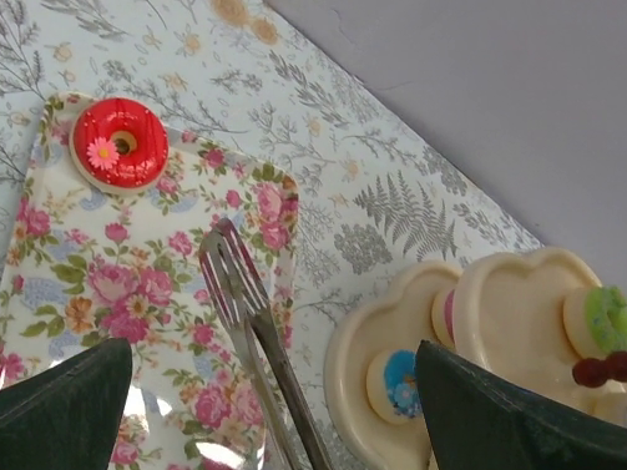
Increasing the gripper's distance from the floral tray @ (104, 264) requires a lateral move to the right.
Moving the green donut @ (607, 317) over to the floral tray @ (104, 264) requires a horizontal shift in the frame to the left.
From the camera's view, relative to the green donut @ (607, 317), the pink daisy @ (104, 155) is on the left.
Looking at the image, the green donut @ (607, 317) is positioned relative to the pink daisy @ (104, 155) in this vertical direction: down.
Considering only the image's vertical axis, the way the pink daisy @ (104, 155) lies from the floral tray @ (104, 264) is up.
